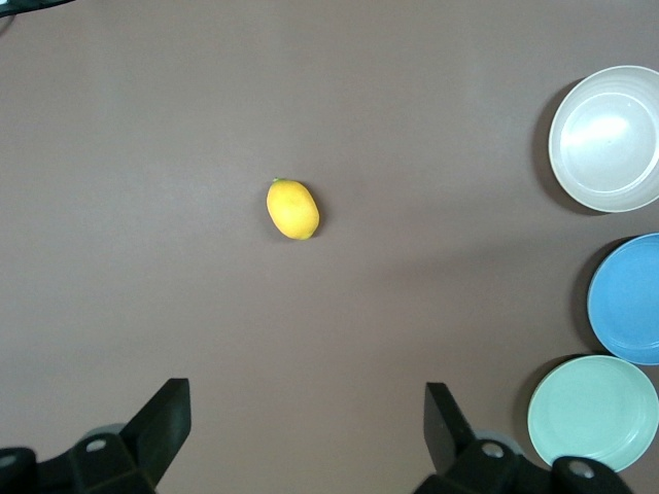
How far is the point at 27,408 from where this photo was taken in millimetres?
622

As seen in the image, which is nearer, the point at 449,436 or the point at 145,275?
the point at 449,436

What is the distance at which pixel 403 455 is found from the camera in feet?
2.07

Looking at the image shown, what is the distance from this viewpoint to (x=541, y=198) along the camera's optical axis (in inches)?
22.90

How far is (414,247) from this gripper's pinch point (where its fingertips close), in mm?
452

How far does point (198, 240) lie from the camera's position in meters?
0.59

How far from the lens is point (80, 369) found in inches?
24.21

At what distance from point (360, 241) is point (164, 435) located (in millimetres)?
476

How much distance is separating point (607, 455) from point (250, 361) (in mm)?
577

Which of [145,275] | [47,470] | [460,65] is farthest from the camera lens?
[145,275]

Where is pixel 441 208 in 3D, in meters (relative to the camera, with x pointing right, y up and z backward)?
(0.159, 0.063, -0.584)

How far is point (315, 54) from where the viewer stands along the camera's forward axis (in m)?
0.56

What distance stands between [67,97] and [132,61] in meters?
0.11

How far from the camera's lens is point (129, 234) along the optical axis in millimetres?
589

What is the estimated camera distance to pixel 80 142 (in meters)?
0.57

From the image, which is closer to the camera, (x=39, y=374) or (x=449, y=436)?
(x=449, y=436)

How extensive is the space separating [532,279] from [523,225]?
83 mm

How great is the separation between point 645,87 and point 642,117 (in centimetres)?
3.9

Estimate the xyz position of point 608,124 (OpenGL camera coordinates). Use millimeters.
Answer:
(391, 181, -561)

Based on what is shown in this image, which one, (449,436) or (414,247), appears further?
(414,247)

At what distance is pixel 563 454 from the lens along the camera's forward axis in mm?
623

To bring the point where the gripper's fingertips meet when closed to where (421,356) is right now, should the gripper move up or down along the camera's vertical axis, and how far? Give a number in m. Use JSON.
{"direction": "down", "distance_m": 0.099}

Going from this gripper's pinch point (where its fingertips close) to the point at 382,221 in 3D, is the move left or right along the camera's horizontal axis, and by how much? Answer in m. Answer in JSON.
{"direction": "right", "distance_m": 0.083}

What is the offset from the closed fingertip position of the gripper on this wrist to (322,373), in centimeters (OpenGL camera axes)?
(-0.5, -12.5, -45.1)

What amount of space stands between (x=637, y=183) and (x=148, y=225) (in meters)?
0.71

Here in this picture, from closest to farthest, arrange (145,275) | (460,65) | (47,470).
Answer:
1. (47,470)
2. (460,65)
3. (145,275)

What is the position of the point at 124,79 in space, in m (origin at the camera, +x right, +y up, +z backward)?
(-0.297, 0.245, -0.563)
